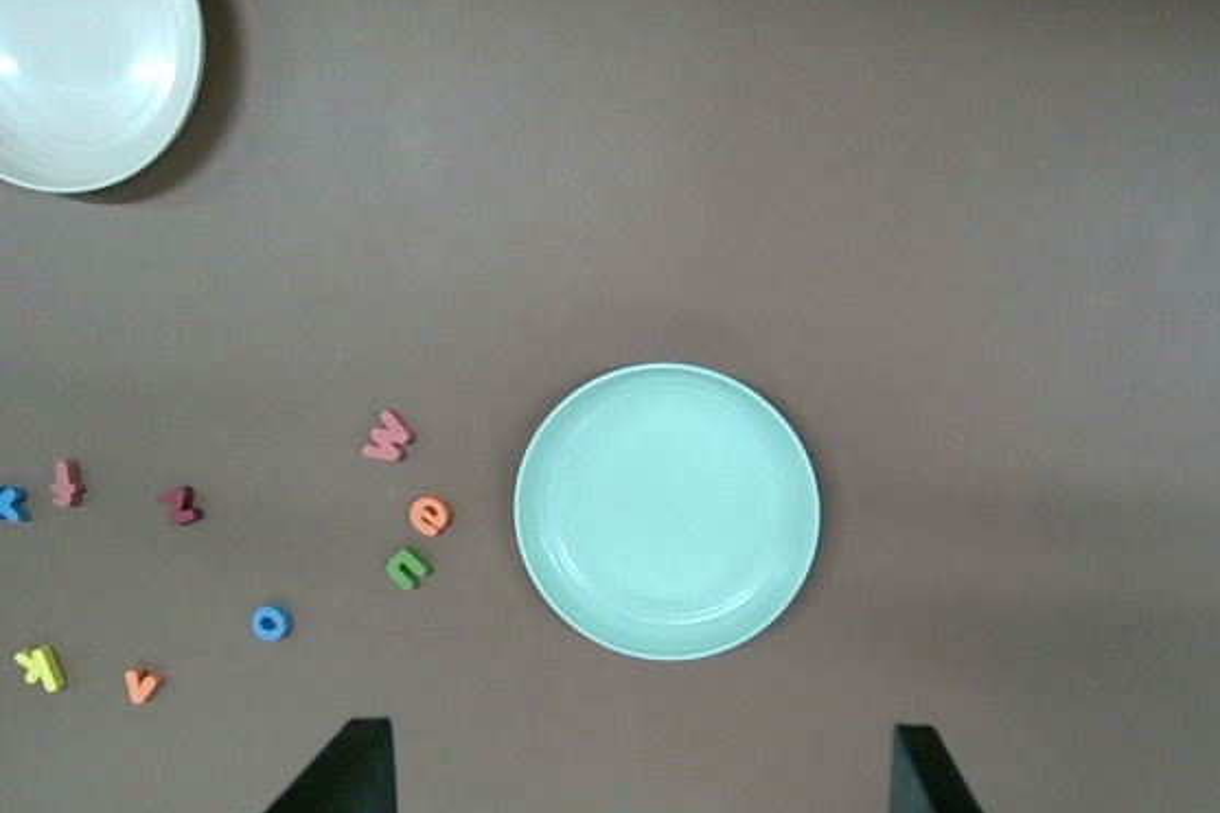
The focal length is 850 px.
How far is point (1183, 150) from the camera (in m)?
0.518
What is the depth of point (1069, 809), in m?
0.595
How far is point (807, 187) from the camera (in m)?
0.534
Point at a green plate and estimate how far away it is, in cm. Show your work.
Pixel: (669, 513)
Edges: (513, 511), (820, 511)
Apparent size = 820 − 513 = 307 px
Real size ≈ 19.9 cm
Distance = focal length × real size ÷ apparent size = 850 × 19.9 ÷ 307 = 55.1 cm
